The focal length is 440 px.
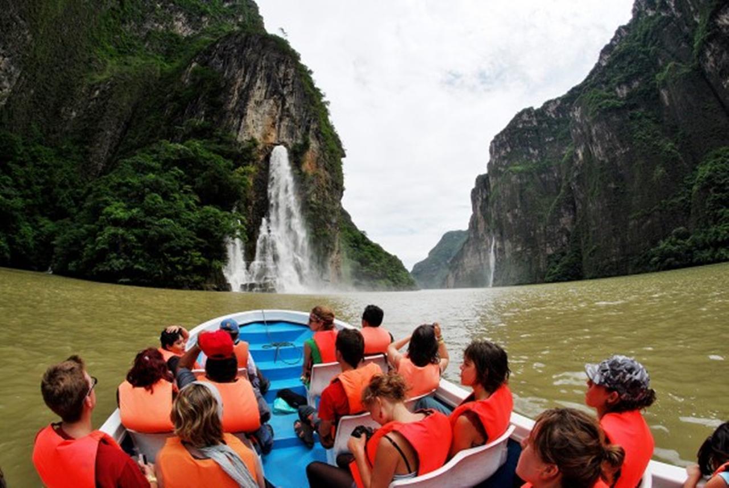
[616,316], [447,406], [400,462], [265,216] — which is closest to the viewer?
[400,462]

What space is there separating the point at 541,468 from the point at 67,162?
147ft

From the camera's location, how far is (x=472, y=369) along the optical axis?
2.80m

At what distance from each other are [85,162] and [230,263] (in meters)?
19.7

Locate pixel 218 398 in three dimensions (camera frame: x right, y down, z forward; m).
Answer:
(-0.77, 0.82, 2.35)

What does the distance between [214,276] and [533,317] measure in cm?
2032

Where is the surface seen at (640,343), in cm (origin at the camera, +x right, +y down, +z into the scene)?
(586, 211, 941)

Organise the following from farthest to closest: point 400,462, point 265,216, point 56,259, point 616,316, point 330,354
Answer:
point 265,216
point 56,259
point 616,316
point 330,354
point 400,462

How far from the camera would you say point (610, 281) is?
42.3 metres

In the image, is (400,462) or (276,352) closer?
(400,462)

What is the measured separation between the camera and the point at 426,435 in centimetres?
235

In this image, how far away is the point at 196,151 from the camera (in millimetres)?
32438

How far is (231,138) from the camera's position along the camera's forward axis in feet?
123

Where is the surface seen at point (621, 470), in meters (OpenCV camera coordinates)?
(1.29, 1.14, 2.22)

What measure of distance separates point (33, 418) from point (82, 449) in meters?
3.99

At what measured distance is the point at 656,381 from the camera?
266 inches

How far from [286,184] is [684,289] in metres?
29.8

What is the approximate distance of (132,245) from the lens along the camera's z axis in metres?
24.8

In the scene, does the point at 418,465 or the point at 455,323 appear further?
the point at 455,323

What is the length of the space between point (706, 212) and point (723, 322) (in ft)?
213

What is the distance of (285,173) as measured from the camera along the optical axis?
131 ft

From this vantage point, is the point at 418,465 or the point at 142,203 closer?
the point at 418,465

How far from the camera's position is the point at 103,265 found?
24.3m
